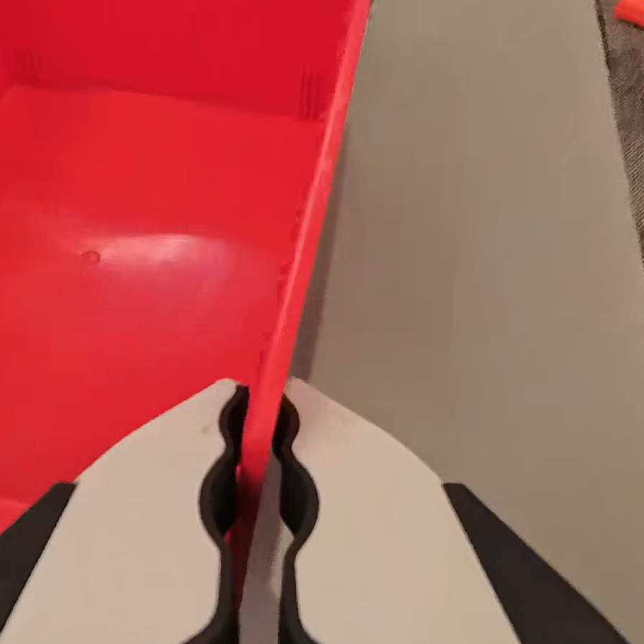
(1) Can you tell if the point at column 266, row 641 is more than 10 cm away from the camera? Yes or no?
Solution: yes
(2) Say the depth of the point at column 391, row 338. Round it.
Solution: around 26 cm
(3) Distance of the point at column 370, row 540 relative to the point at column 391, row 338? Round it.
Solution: around 18 cm
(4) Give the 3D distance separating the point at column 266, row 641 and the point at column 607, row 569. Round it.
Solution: around 12 cm
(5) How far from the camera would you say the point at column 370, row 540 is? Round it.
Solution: around 8 cm
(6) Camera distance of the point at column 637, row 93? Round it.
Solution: around 150 cm
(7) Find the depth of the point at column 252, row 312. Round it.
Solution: around 25 cm
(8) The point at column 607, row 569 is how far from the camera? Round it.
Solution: around 20 cm
